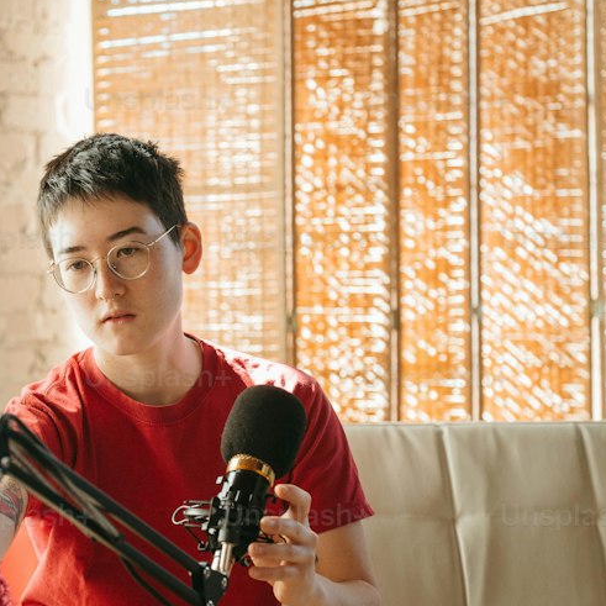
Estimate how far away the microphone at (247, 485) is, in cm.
144.1
